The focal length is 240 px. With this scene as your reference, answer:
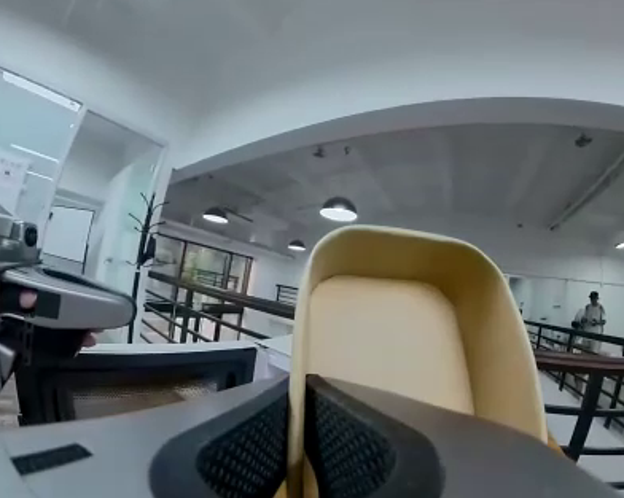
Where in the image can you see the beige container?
(395, 325)

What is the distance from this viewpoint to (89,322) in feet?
0.42

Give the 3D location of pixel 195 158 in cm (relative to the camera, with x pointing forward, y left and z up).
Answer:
(206.5, 109.0, 86.3)

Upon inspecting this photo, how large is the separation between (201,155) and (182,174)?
1.656ft

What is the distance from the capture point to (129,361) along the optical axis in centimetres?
23.0

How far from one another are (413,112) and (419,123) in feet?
0.30

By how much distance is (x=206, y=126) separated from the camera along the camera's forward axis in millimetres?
2161

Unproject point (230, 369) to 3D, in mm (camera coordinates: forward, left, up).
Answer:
(340, 129, -190)

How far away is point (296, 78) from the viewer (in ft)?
5.28

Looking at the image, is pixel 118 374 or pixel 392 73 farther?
pixel 392 73

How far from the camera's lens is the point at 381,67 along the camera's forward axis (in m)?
1.22

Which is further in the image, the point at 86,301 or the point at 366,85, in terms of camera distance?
the point at 366,85

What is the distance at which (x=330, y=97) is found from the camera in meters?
1.36

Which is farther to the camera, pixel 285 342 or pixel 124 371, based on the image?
pixel 285 342

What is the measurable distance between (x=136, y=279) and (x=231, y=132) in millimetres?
1519

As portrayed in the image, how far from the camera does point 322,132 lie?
1.44 m

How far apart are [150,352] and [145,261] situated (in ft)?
6.78

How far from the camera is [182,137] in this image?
2.28m
